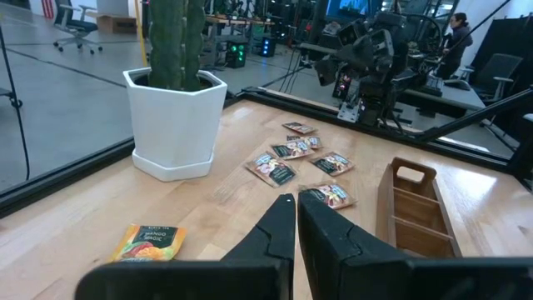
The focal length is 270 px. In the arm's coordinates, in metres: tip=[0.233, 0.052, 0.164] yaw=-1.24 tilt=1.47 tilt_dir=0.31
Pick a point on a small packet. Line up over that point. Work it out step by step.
Small packet: pixel (272, 170)
Going straight down, the gripper lands: below the picture
Error right in the picture ≈ 0.026 m
Error up in the picture ≈ 0.322 m
Picture right, in the arm's axes = (cos(yaw), sin(yaw)) = (cos(-1.24), sin(-1.24)) = (0.325, -0.946)
Picture up, in the arm's axes = (-sin(yaw), cos(yaw)) = (0.946, 0.325)
Move = error right · picture right + error up · picture up = 0.026 · (0.325, -0.946) + 0.322 · (0.946, 0.325) = (0.313, 0.080) m
Goal = tip + move = (0.233, 0.052) + (0.313, 0.080) = (0.546, 0.132) m
Distance to move = √(0.313² + 0.080²) = 0.323 m
Already lined up (within 0.02 m)? 0.323 ≥ 0.02, so no
